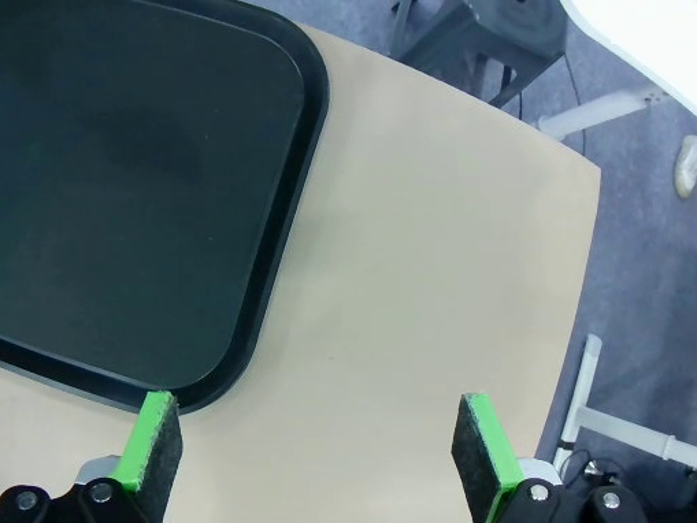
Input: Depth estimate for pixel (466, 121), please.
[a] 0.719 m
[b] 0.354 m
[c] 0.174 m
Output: b
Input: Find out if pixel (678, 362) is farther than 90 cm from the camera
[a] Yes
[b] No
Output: a
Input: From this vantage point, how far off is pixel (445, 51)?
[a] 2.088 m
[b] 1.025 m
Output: b
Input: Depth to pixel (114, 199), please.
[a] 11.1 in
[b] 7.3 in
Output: a
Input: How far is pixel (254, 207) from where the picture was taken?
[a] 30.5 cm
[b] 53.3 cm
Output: a
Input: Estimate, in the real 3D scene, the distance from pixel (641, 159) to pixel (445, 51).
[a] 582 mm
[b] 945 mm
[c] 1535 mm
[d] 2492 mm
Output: b
